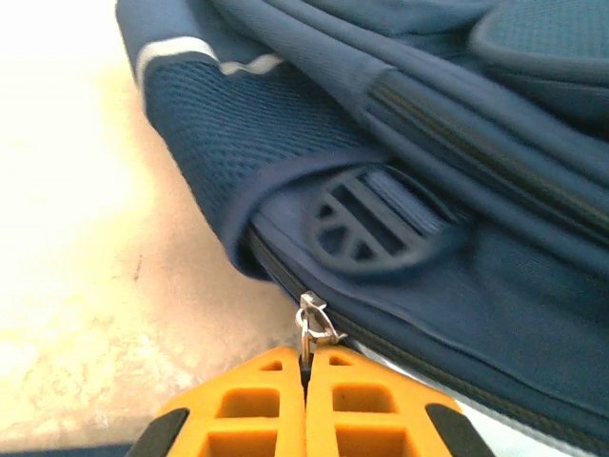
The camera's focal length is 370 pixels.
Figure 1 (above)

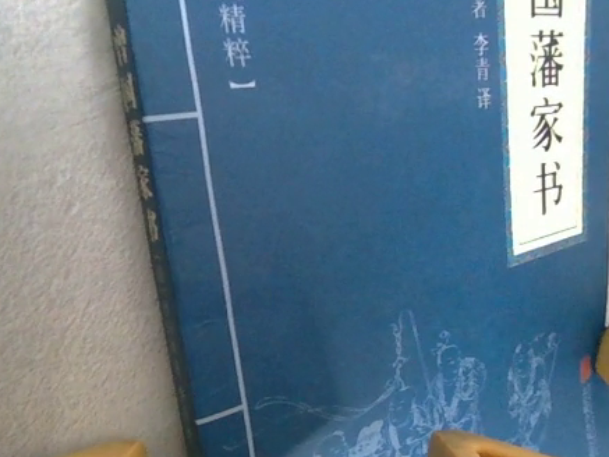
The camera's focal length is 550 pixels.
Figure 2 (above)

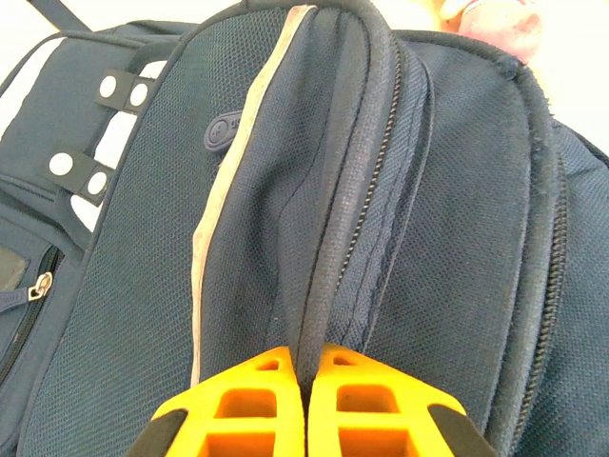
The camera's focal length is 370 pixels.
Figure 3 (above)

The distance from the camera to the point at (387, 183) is 0.083 m.
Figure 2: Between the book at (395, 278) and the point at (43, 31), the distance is 0.078 m.
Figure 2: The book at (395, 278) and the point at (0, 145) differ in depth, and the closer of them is the point at (0, 145).
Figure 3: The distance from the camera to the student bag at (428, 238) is 0.096 m.
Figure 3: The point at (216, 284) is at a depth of 0.111 m.
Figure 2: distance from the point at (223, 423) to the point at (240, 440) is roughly 0.005 m
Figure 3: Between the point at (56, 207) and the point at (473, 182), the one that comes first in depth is the point at (473, 182).
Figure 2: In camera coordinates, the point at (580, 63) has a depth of 0.146 m.
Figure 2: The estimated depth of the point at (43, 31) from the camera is 0.080 m.
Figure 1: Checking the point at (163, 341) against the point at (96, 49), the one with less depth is the point at (163, 341).
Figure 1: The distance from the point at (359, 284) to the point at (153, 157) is 0.153 m.
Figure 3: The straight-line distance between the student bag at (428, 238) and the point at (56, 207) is 0.266 m.
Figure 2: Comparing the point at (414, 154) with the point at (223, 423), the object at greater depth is the point at (414, 154).
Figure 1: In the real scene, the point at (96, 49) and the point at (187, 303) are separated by 0.157 m, point to point.
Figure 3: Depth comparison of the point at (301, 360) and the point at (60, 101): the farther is the point at (60, 101).
